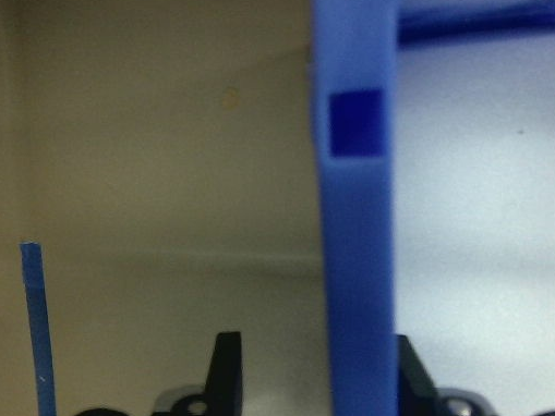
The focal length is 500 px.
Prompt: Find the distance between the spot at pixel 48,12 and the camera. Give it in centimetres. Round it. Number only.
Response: 20

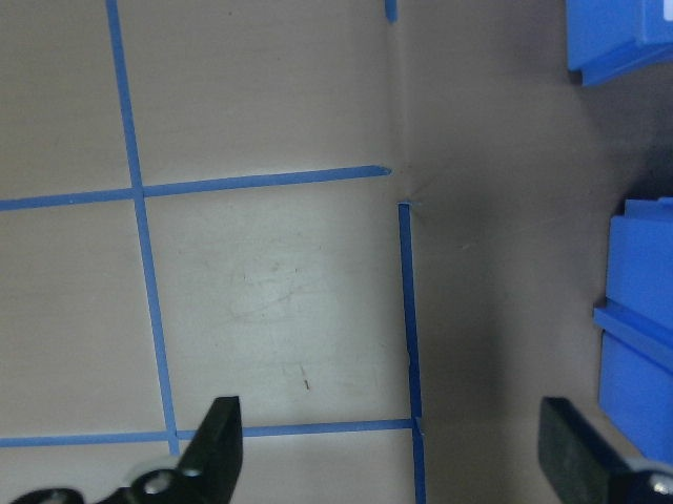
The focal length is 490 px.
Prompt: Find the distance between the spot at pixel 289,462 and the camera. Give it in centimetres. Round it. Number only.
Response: 48

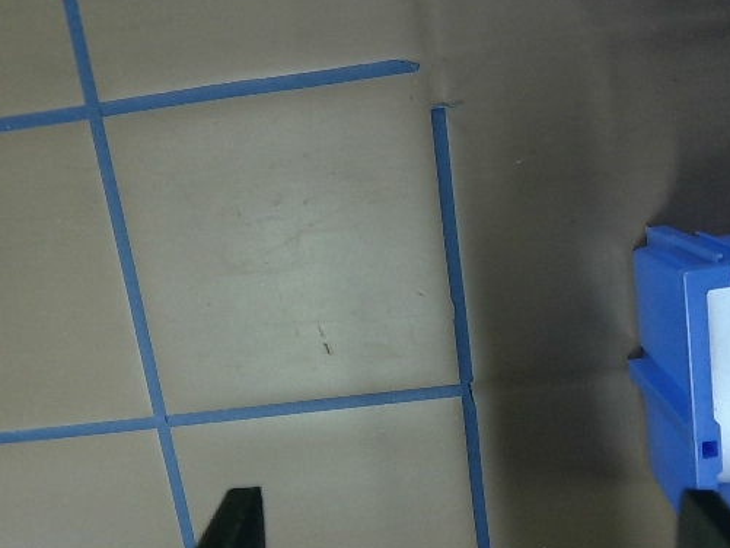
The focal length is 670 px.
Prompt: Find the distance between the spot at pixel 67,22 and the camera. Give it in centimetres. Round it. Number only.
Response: 48

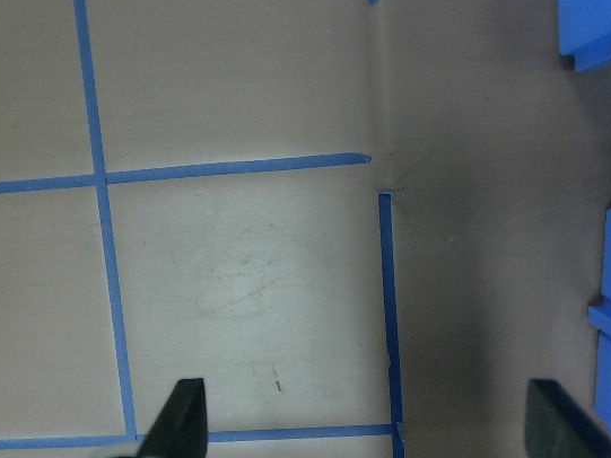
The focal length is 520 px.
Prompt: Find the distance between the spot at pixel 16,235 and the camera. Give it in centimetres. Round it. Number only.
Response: 46

